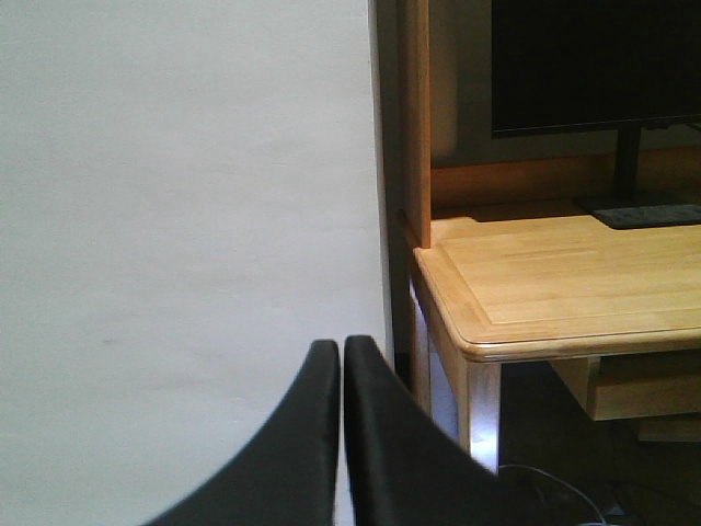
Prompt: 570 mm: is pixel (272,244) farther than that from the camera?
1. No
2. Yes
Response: 2

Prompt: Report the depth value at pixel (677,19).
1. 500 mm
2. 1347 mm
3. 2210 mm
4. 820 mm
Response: 4

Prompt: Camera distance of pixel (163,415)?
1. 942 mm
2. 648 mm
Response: 1

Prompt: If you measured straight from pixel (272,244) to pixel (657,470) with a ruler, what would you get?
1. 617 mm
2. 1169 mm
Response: 2

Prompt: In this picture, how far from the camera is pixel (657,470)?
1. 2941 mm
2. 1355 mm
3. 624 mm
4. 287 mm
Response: 2

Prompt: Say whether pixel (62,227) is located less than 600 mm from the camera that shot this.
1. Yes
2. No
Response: 2

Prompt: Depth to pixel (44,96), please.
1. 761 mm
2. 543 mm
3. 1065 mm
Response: 1

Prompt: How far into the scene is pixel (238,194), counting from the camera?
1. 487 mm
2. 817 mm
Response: 2

